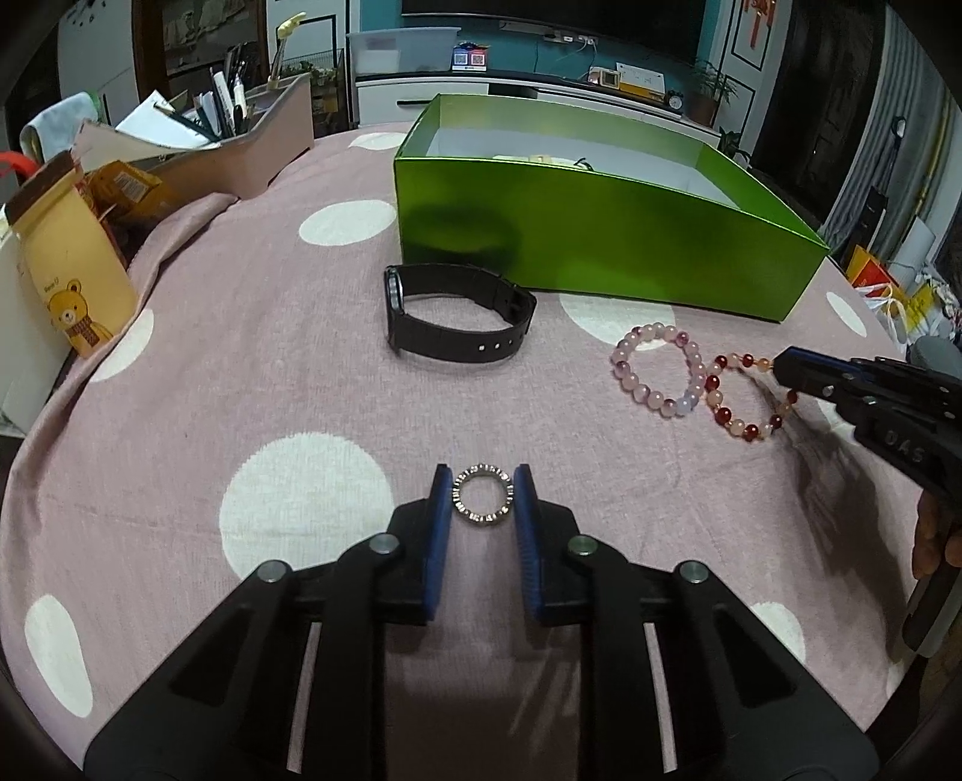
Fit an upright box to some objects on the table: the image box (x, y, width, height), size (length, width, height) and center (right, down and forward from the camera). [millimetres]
1. black wristwatch: [384, 264, 152, 99], [66, 54, 31], [-9, -38, 163] mm

